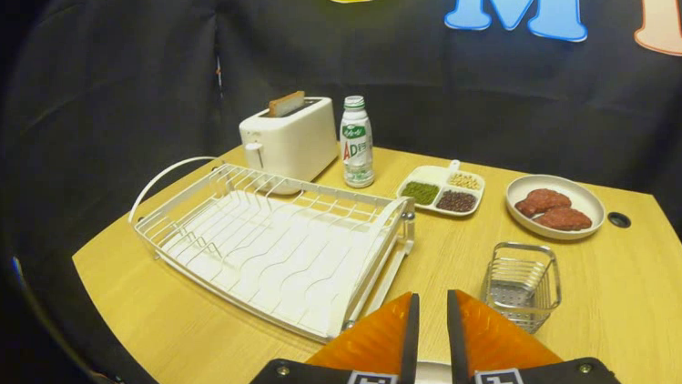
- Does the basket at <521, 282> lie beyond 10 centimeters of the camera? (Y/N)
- Y
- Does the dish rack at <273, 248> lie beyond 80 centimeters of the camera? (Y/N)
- N
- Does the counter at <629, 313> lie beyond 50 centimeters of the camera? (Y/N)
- N
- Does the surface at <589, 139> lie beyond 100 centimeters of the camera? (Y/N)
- N
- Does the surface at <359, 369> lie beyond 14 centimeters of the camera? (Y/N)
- N
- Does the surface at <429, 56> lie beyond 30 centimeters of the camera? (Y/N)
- Y
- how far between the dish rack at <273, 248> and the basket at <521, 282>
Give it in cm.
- 35.7 centimeters
